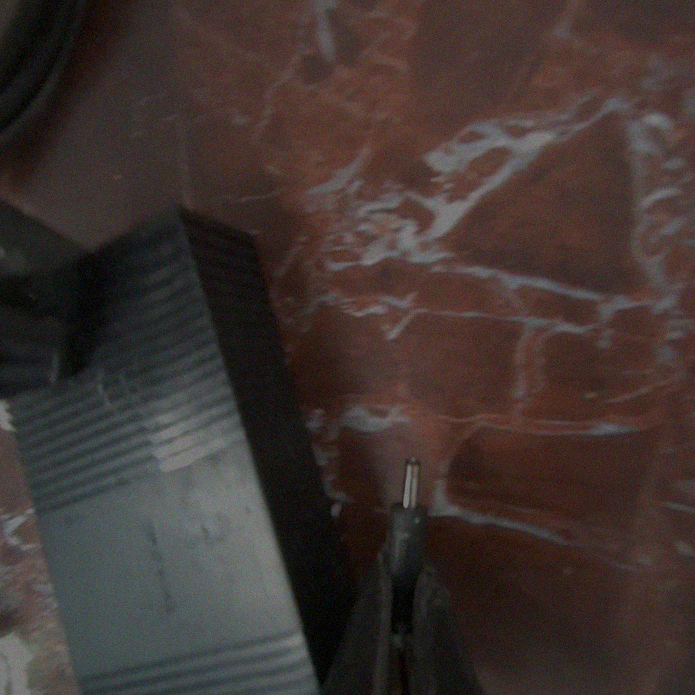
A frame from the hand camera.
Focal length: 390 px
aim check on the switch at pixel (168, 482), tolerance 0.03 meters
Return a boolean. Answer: False
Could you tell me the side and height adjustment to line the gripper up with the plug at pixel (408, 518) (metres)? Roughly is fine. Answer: 0.00 to the right; 0.02 up
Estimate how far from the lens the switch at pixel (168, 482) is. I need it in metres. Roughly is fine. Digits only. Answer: 0.09
